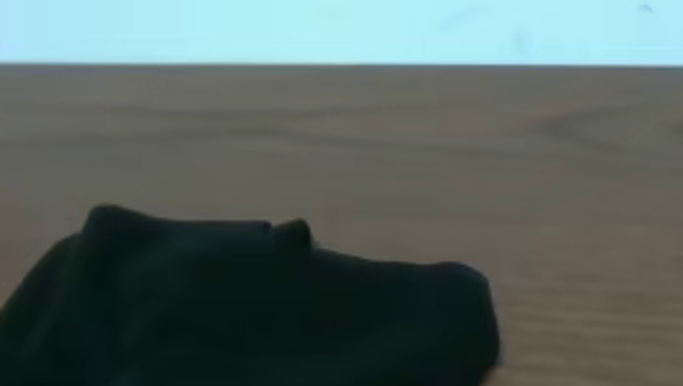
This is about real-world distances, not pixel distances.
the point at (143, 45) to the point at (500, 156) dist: 32 cm
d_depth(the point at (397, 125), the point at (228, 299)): 21 cm
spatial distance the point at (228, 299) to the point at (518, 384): 12 cm
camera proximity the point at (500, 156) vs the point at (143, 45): the point at (500, 156)
